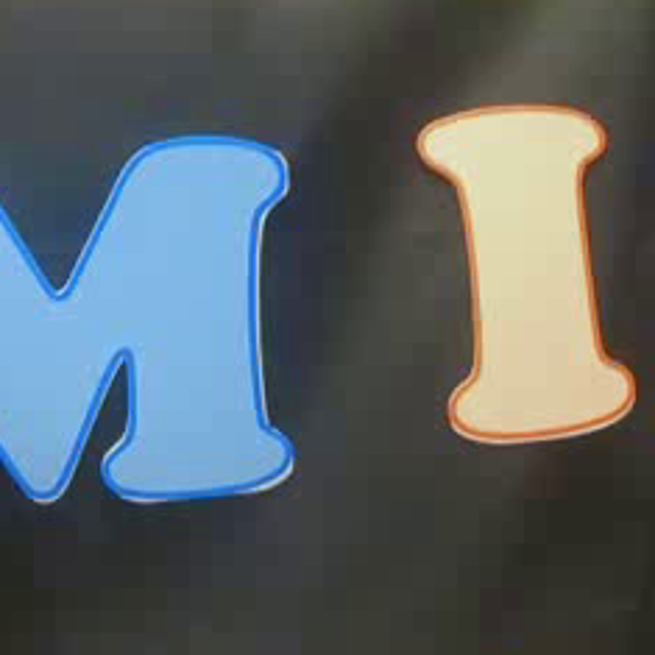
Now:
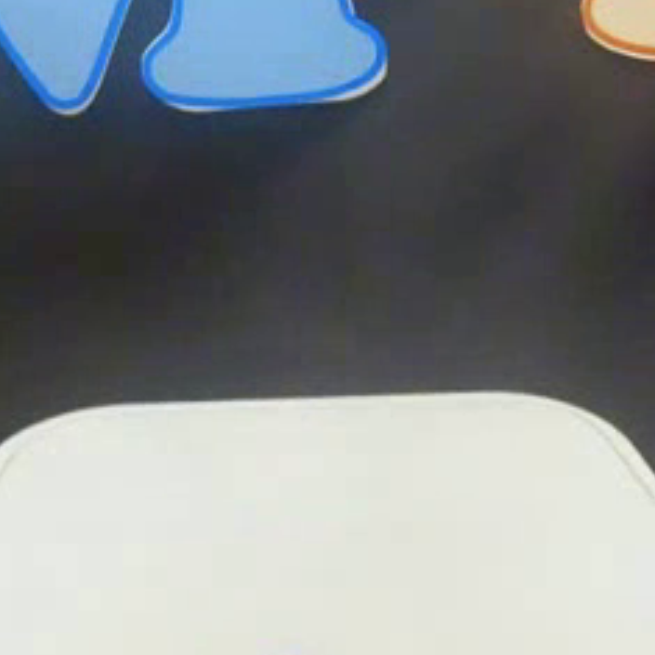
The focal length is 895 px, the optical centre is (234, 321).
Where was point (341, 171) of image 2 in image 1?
[258, 531]
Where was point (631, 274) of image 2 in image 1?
[494, 605]
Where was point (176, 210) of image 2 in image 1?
[131, 573]
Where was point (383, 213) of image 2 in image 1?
[292, 573]
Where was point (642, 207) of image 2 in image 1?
[500, 552]
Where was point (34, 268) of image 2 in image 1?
[16, 615]
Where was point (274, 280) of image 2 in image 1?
[207, 626]
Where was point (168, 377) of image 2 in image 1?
out of view
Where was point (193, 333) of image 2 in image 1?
out of view
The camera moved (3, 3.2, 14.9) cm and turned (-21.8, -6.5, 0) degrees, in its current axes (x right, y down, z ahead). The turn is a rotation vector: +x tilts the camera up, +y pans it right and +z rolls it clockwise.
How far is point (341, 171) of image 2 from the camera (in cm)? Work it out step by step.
In image 1: (258, 531)
Lens distortion: too large to triangulate
Depth ~ 49.1 cm
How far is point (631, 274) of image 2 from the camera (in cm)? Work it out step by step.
In image 1: (494, 605)
Lens distortion: too large to triangulate
Depth ~ 52.5 cm
